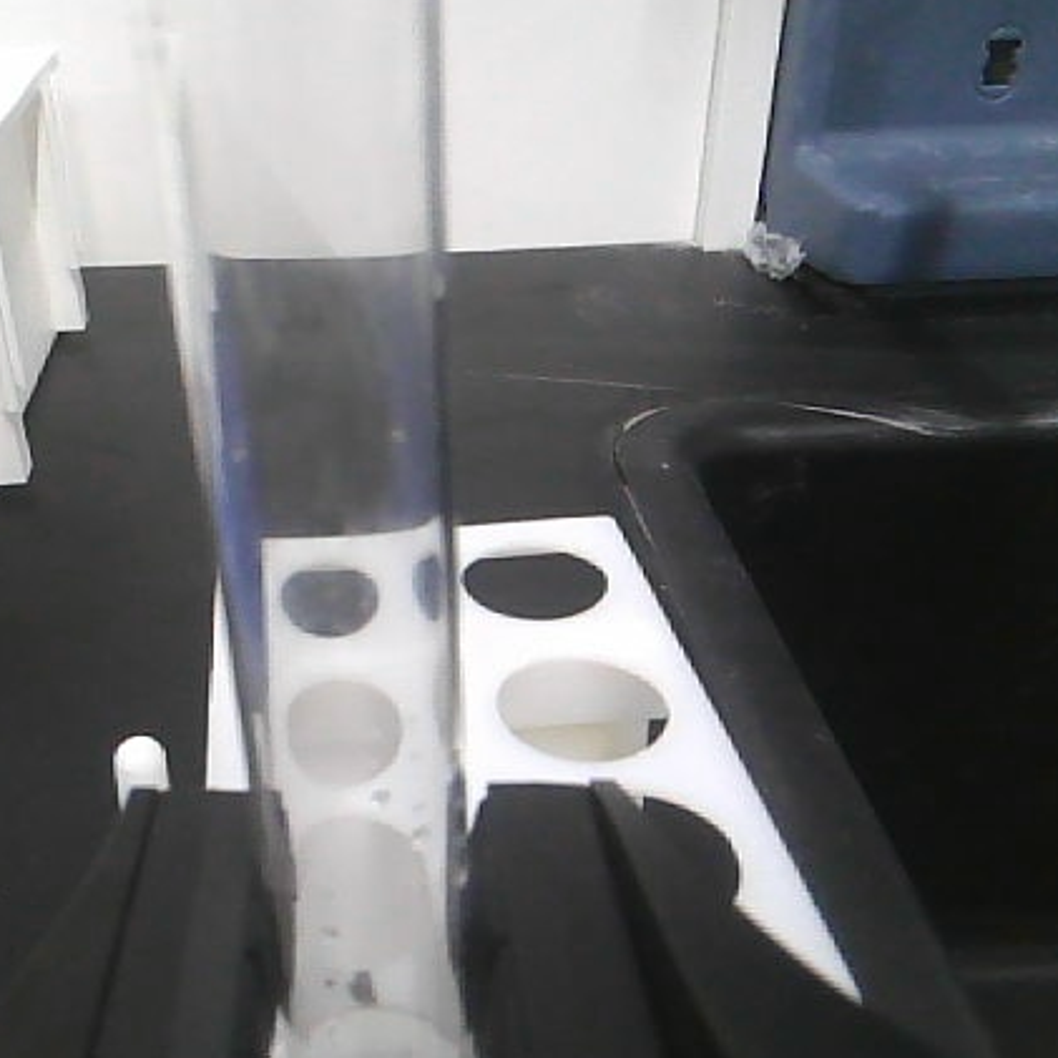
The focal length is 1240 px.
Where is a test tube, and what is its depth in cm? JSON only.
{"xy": [297, 81], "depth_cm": 8.4}
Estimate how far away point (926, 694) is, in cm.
49.6
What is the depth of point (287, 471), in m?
0.091
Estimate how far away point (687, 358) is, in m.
0.501
